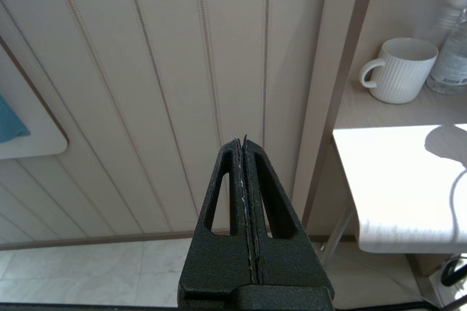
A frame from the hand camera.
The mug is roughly 8.9 cm across.
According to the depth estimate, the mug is 46.5 cm from the camera.
